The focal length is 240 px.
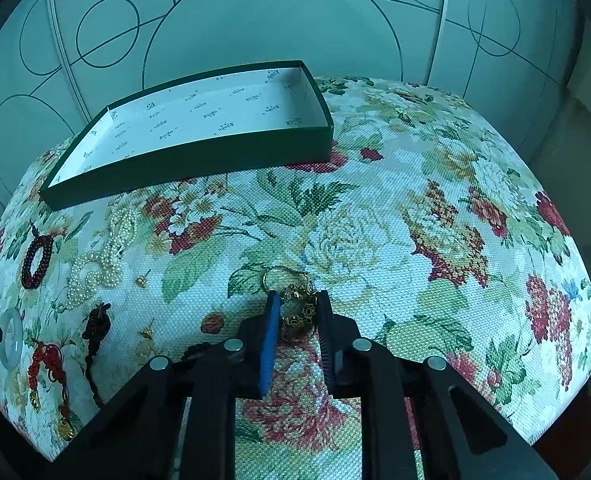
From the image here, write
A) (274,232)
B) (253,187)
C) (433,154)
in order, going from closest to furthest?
(274,232)
(253,187)
(433,154)

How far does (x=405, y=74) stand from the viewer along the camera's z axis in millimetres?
366

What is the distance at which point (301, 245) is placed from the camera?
6.06 inches

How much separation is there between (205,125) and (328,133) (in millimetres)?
155

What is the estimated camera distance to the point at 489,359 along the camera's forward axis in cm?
10.3

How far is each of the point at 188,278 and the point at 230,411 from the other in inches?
4.20

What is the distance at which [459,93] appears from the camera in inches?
15.81

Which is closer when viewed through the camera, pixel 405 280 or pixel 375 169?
pixel 405 280

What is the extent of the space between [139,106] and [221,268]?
34.6cm

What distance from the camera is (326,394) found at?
0.342 ft

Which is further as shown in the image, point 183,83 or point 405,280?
point 183,83

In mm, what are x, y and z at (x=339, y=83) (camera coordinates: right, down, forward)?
(67, -241, 314)

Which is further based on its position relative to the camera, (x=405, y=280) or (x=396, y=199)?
(x=396, y=199)

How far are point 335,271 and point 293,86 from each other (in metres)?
0.28

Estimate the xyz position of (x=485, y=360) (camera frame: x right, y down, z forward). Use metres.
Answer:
(0.119, 0.075, 0.103)

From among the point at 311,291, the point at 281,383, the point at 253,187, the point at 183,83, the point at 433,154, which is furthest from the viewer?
the point at 183,83

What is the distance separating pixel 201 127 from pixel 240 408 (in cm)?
26.8

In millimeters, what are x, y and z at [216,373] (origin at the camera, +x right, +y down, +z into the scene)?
(-23, 40, 62)

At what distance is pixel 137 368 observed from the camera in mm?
108

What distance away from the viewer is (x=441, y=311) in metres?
0.12

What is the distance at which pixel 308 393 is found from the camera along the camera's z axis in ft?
0.34

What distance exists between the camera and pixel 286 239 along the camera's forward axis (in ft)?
0.51

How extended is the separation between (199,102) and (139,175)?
17.5 cm
